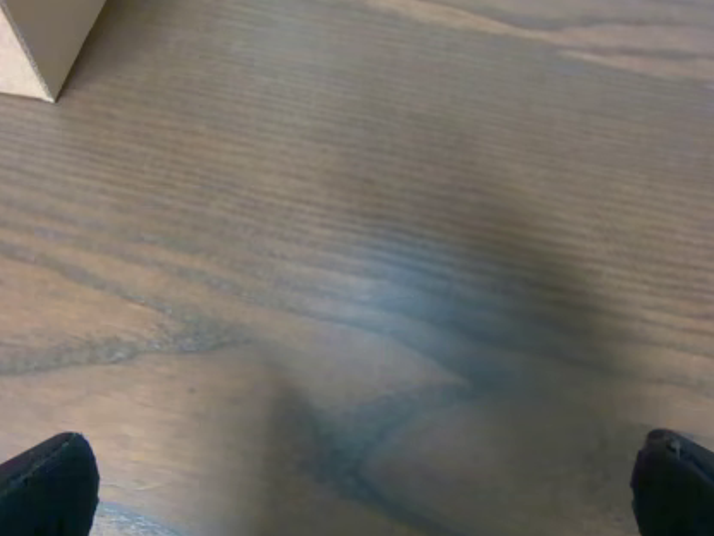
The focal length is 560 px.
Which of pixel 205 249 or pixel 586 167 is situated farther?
pixel 586 167

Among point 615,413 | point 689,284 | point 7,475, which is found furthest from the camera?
point 689,284

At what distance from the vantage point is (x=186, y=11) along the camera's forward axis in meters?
0.262

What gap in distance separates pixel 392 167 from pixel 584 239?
0.272 feet

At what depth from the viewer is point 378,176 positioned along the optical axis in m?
0.228

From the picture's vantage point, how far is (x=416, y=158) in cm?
23.4

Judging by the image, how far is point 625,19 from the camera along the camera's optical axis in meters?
0.293

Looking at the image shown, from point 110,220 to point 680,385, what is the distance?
21.6 centimetres

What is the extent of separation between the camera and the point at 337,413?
0.182 meters

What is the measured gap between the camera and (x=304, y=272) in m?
0.205

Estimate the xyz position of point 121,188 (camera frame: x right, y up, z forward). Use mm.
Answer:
(-90, 31, 213)

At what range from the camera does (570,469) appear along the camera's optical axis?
0.181 m

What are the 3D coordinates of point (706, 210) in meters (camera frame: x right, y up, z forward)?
(0.150, 0.025, 0.238)

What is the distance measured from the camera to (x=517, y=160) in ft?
0.786

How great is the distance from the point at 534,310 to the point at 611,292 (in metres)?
0.033

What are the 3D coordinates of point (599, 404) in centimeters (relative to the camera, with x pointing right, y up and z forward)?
(8.5, -4.7, 19.2)

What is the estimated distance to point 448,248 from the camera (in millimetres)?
216

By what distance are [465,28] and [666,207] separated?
0.128 metres

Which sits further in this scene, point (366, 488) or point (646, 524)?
point (366, 488)

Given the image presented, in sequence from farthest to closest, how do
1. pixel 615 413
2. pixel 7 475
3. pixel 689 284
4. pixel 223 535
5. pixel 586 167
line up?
pixel 586 167 > pixel 689 284 > pixel 615 413 > pixel 223 535 > pixel 7 475

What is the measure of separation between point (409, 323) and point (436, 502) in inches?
2.35

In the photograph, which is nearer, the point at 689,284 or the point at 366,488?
the point at 366,488

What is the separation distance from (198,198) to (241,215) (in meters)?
0.018
